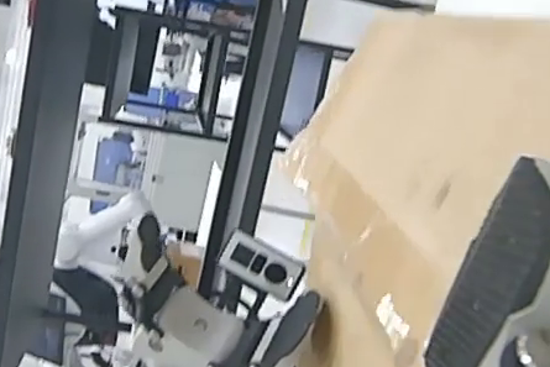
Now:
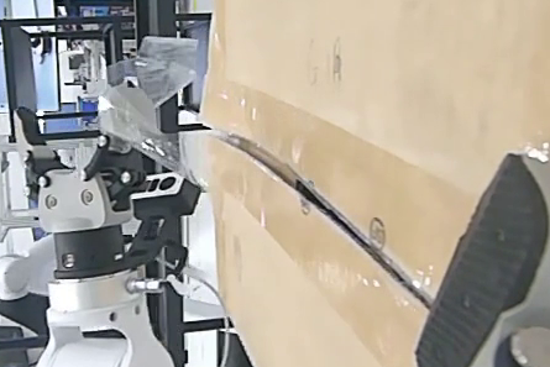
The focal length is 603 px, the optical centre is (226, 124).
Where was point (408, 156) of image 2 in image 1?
out of view
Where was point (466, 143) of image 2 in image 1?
out of view
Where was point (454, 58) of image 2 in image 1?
out of view
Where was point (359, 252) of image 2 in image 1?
out of view
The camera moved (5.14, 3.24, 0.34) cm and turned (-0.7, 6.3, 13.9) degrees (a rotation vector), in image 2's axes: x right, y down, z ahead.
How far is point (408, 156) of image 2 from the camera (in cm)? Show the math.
In image 1: out of view, so can't triangulate
Depth by eye ≈ 14.7 cm
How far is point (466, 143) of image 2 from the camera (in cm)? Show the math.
In image 1: out of view, so can't triangulate
Depth by eye ≈ 12.5 cm
